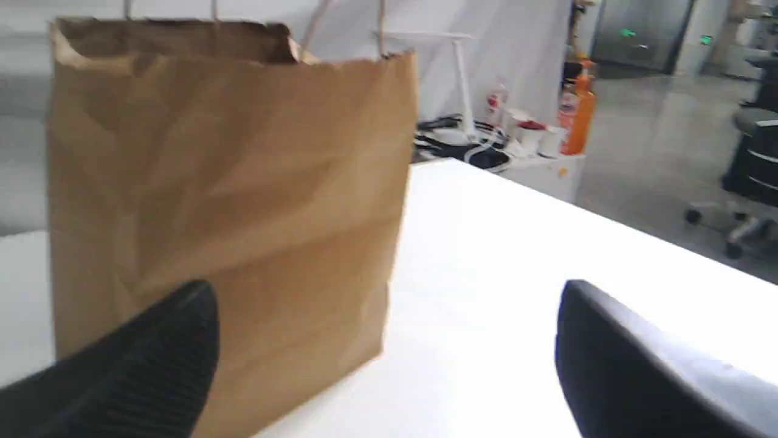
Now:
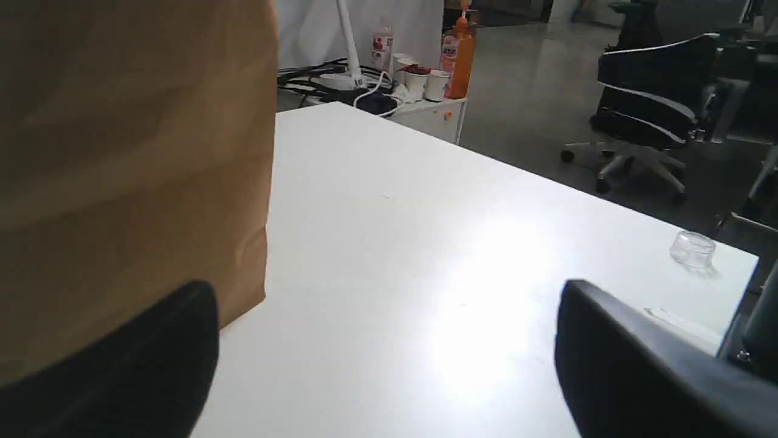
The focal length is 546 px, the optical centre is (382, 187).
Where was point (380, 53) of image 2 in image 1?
[494, 109]
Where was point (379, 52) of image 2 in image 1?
[493, 108]
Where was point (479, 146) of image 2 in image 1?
[594, 203]
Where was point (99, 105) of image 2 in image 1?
[269, 176]
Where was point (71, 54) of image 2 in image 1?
[253, 135]
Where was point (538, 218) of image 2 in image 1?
[668, 293]
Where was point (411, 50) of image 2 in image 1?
[526, 105]
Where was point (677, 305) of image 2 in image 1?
out of view
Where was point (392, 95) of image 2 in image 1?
[505, 150]
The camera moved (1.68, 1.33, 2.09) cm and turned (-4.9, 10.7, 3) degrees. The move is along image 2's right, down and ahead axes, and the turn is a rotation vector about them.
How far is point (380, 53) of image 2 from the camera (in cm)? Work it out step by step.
In image 1: (494, 109)
Lens distortion: small
Without the rotation = (494, 109) rotated by (4.9, -10.7, -3) degrees = (386, 59)
Shift in x = 386 - 380 = 6 px, too small to triangulate
Depth: about 182.2 cm
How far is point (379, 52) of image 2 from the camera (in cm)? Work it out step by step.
In image 1: (493, 108)
Lens distortion: small
Without the rotation = (493, 108) rotated by (4.9, -10.7, -3) degrees = (385, 58)
Shift in x = 385 - 379 = 6 px, too small to triangulate
Depth: about 182.4 cm
